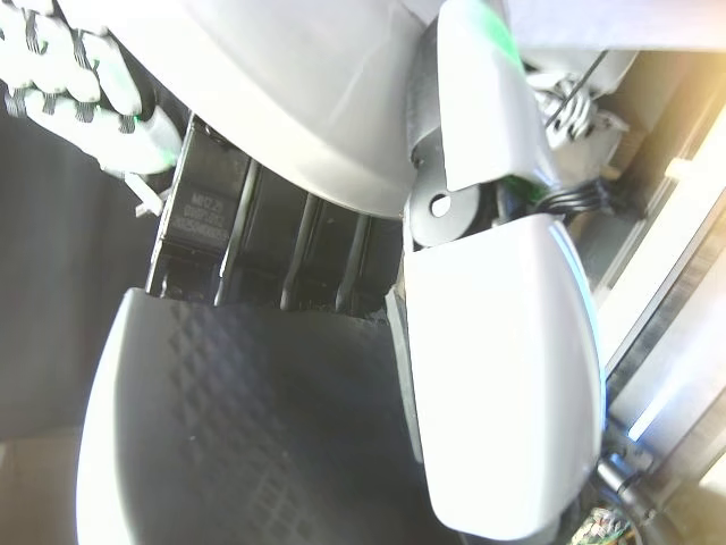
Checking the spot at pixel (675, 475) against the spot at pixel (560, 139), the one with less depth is the spot at pixel (675, 475).
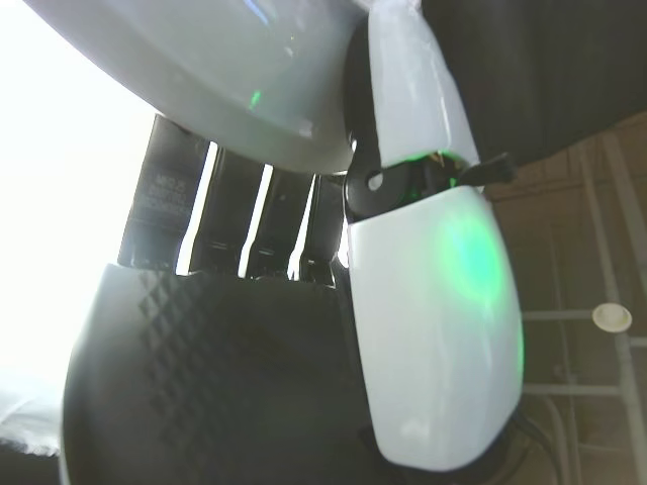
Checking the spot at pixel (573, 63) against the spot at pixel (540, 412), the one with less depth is the spot at pixel (573, 63).
